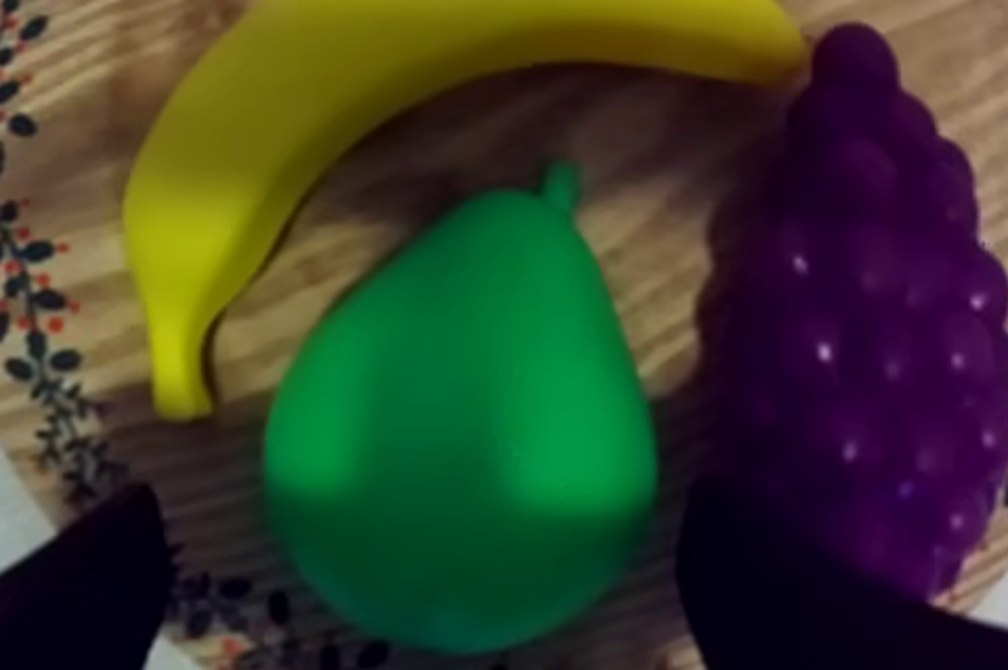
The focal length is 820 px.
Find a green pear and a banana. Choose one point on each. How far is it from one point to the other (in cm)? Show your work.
Green pear: pixel (462, 426), depth ≈ 11.3 cm
Banana: pixel (355, 82), depth ≈ 13.6 cm
Difference in the image plane ≈ 5.9 cm
Depth difference = 13.6 - 11.3 = 2.3 cm
Straight-line distance = √(difference in the image plane² + depth difference²) = √(5.9² + 2.3²) = 6.3 cm
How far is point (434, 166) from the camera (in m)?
0.16
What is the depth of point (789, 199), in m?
0.14
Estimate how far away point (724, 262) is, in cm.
16.6
